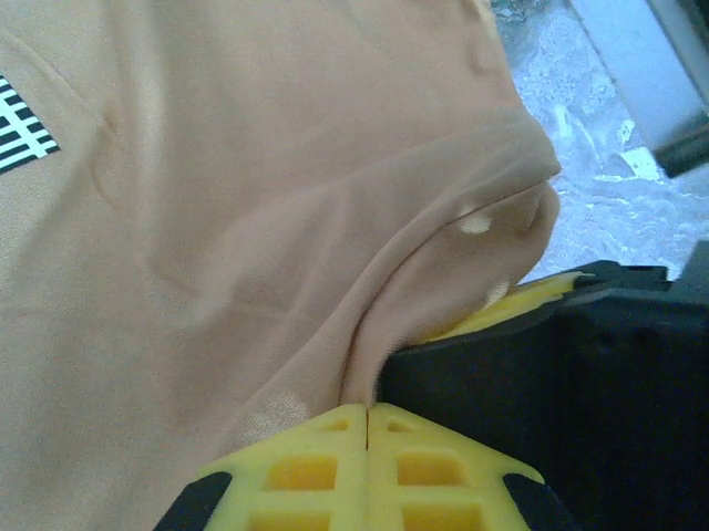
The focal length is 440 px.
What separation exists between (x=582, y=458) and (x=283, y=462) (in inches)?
2.01

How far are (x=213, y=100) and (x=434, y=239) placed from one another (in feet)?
0.277

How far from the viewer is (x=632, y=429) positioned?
6.7cm

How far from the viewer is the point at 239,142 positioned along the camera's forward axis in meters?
0.139

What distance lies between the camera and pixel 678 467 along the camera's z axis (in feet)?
0.213

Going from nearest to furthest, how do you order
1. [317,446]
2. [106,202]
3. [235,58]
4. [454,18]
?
[317,446]
[106,202]
[235,58]
[454,18]

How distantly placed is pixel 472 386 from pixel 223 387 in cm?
7.4

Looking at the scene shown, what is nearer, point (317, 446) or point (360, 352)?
point (317, 446)

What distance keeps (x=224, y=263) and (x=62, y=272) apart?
4.1 centimetres

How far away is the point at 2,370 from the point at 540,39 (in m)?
0.251

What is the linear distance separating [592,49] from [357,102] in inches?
6.29

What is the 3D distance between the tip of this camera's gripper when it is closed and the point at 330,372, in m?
0.015

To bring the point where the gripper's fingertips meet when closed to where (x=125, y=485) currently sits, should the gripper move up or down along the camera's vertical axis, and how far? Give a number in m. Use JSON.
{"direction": "down", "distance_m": 0.024}

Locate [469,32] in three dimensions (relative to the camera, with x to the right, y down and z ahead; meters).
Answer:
(0.046, -0.099, 0.182)

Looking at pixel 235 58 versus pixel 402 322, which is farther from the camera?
pixel 235 58

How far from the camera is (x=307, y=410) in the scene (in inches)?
3.91

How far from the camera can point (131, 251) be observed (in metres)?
0.121

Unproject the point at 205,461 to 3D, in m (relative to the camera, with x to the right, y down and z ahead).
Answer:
(-0.043, 0.054, 0.120)

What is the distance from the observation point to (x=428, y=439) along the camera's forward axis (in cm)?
7.3

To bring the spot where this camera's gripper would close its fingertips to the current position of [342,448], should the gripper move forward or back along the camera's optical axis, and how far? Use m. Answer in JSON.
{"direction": "back", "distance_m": 0.022}

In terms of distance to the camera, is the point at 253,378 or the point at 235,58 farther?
the point at 235,58

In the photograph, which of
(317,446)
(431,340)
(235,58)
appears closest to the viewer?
(317,446)

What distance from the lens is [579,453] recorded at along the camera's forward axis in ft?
0.243

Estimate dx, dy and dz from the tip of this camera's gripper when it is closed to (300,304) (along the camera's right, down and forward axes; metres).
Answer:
(-0.018, -0.024, 0.030)

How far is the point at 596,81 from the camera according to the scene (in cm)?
23.5

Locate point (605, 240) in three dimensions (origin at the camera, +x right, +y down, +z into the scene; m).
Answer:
(0.128, -0.013, 0.226)

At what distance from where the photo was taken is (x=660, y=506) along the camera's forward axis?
2.65 inches
